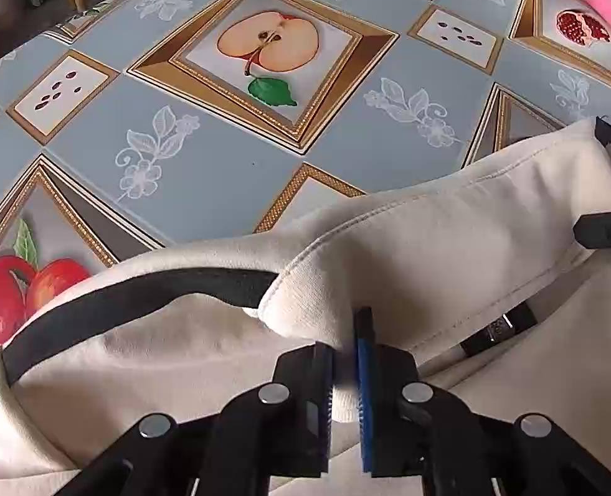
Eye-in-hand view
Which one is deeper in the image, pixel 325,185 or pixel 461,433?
pixel 325,185
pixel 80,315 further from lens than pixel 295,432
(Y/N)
Y
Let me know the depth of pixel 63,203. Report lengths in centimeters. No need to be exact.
17 centimeters
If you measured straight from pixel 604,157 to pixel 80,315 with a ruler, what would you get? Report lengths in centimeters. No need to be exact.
26 centimeters
